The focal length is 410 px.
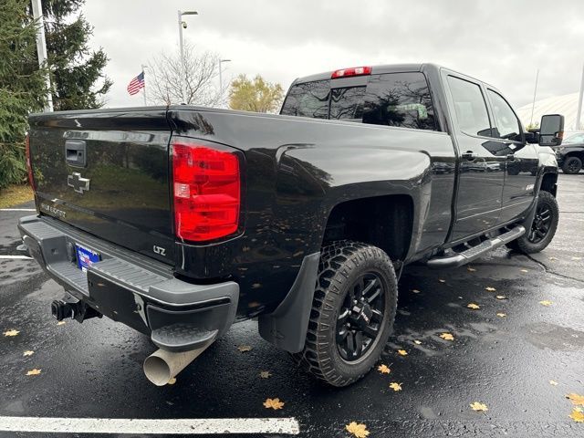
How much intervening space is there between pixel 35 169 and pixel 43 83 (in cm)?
854

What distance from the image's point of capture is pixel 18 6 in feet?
28.7

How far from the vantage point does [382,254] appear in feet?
8.70

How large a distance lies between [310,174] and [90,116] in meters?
1.24

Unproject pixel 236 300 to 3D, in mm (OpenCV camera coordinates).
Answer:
(-252, 372, 1865)

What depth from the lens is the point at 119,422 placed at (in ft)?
7.48

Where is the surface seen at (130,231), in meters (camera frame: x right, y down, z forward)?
(-0.85, 0.06, 2.15)

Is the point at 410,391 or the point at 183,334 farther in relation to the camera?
the point at 410,391

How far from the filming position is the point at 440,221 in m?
3.21

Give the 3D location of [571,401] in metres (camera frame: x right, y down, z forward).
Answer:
(1.72, 1.13, 2.52)

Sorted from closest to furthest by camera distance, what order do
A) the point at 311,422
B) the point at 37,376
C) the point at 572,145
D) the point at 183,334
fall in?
the point at 183,334 < the point at 311,422 < the point at 37,376 < the point at 572,145

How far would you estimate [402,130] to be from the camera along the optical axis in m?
2.77

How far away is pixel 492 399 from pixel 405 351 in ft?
2.23

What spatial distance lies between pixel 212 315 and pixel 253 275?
0.29 meters

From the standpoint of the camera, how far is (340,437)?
2201 millimetres

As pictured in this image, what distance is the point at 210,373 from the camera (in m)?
2.78

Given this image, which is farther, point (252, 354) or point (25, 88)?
point (25, 88)

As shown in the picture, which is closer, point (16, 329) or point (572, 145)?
point (16, 329)

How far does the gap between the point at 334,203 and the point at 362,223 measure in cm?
80

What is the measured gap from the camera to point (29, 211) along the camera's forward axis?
329 inches

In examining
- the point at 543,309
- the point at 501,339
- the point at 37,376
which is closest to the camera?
the point at 37,376

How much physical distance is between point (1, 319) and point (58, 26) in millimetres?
12159

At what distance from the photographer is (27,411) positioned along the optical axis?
2.37 meters
